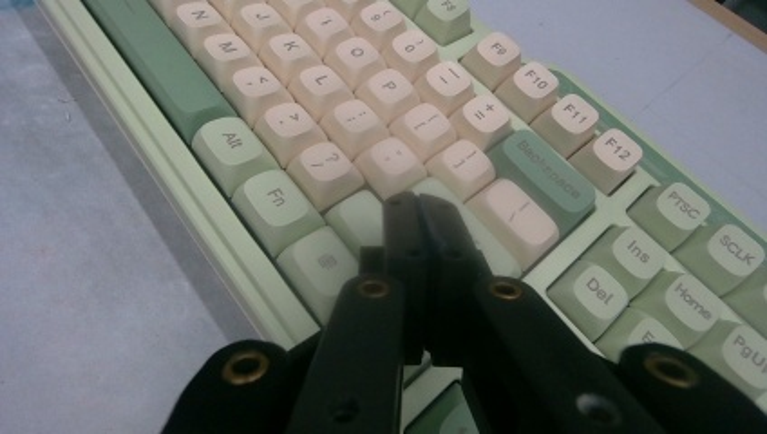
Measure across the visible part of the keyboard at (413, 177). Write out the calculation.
Real size ≈ 20.8 cm
Opposite edges: (133, 141), (747, 222)
Apparent size = √((747 − 133)² + (222 − 141)²) = 619 px
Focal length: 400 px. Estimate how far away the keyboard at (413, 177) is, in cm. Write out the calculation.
Depth = focal length × real size ÷ apparent size = 400 × 20.8 ÷ 619 = 13.4 cm
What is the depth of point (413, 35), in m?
0.147
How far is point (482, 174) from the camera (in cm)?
12.5
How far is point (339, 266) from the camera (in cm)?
10.2
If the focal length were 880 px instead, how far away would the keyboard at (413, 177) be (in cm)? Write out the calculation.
Depth = focal length × real size ÷ apparent size = 880 × 20.8 ÷ 619 = 29.6 cm
